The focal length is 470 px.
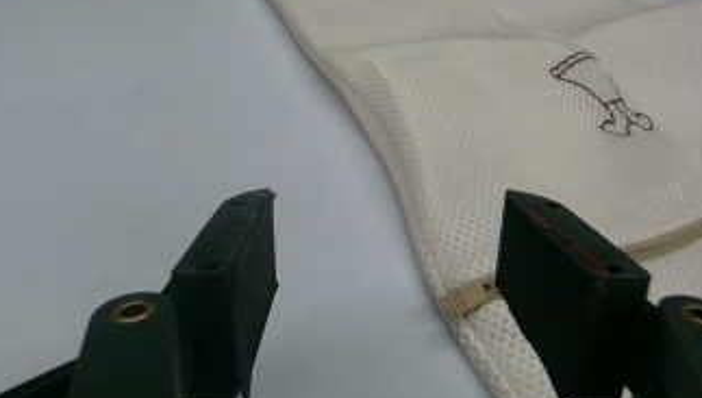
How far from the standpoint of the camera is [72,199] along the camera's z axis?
216mm

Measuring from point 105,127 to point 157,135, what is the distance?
28 millimetres

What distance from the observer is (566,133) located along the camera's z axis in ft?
0.997

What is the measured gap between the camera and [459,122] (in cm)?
27.1

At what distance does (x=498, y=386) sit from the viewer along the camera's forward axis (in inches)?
7.13

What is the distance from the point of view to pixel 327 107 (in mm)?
293

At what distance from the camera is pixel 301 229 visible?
0.225 meters

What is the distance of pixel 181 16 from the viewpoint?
1.109 ft

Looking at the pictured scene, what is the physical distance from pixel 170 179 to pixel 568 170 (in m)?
0.222

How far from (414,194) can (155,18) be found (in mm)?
230

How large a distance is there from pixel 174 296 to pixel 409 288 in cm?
15.4

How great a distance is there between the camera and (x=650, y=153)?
303mm

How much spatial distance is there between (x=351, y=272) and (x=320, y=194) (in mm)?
49

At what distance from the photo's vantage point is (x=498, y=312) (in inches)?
7.63

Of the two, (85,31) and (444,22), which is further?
(444,22)

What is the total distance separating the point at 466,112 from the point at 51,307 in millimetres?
229

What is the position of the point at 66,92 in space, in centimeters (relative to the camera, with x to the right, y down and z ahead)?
(-16.2, -6.0, 26.4)

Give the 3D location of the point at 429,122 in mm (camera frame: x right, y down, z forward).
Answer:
(43, -42, 264)

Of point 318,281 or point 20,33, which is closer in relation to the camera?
point 318,281

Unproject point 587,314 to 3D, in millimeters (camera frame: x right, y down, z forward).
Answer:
(37, 18, 74)

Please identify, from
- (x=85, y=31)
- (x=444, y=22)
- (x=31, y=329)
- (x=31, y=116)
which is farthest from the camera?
(x=444, y=22)

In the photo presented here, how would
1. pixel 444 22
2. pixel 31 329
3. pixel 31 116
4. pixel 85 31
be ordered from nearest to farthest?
pixel 31 329
pixel 31 116
pixel 85 31
pixel 444 22

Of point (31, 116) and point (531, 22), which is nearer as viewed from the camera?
point (31, 116)
